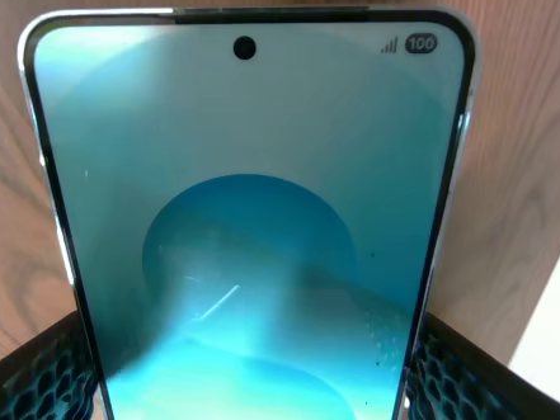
How far laterally do the gripper fingers have to travel to be aligned with the phone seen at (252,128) in centimetres? Return JSON. Use signs: + is right.
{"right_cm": 0.2}
Depth of the phone from the viewer in centimetres? Return JSON.
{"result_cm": 7.0}
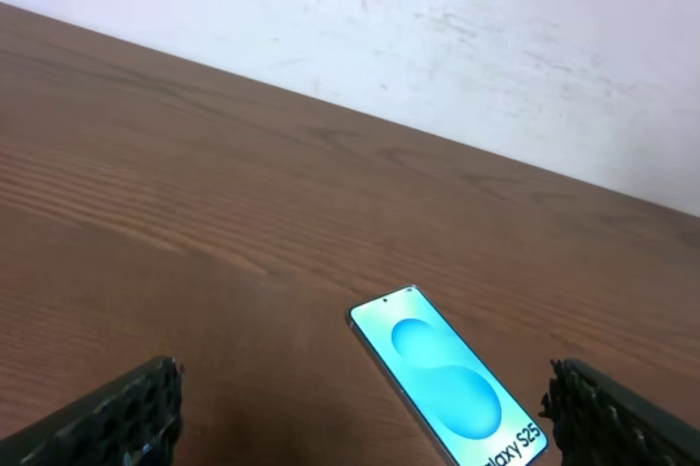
How far laterally do the gripper fingers have to travel to be aligned with the phone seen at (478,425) in centimetres? Return JSON. Count right as positive.
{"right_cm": 7.2}
Depth of the phone from the viewer in centimetres? Return JSON.
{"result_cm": 26.2}
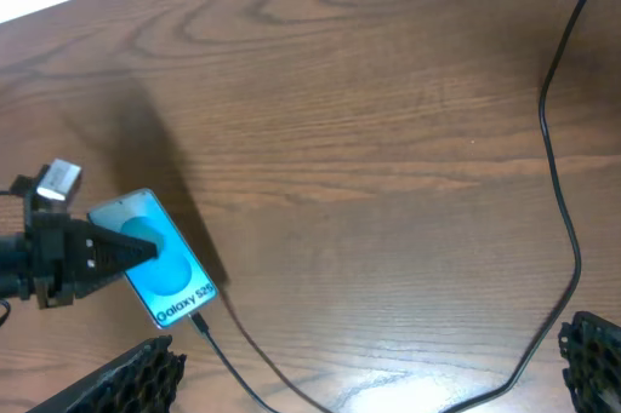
How far laterally do the gripper fingers have to travel to be aligned with the phone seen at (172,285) in centimetres? Return JSON. Positive means right.
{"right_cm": -19.2}
Depth of the phone from the viewer in centimetres? Return JSON.
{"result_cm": 41.2}
